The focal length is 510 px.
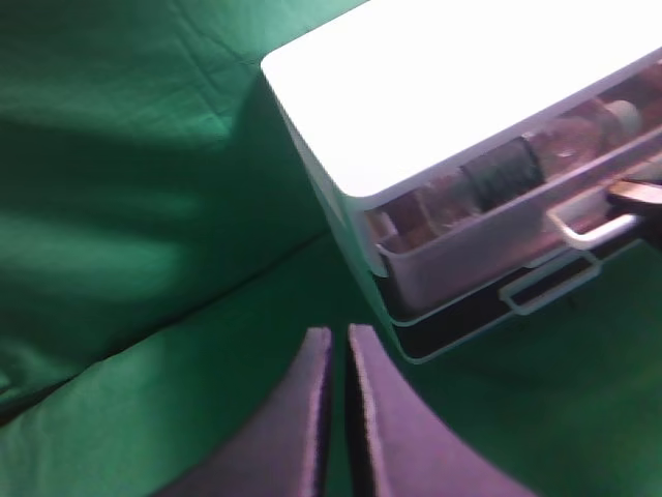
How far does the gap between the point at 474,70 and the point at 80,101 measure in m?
0.358

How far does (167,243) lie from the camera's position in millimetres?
632

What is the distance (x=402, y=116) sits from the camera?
1.329ft

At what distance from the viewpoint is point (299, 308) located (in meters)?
0.679

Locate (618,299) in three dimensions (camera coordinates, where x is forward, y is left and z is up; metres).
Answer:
(0.568, -0.317, -0.075)

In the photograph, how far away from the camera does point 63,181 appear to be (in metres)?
0.525

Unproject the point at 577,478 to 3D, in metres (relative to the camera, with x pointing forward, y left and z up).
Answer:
(0.477, -0.229, -0.229)

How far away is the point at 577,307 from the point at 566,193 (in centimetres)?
18.1

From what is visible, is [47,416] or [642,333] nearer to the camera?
[642,333]

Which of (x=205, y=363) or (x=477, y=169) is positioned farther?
(x=205, y=363)

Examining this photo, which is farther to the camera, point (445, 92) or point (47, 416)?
point (47, 416)

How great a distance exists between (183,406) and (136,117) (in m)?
0.353

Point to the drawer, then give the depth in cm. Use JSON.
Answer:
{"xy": [465, 249], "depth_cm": 46.0}

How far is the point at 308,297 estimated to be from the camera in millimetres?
685

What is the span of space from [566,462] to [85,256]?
0.547 m

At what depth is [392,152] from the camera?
0.383m

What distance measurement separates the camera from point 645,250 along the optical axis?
59.4cm

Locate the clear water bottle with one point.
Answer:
[498,171]

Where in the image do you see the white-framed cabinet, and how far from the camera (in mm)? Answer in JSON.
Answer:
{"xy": [465, 83], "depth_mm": 409}

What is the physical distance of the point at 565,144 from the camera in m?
0.406
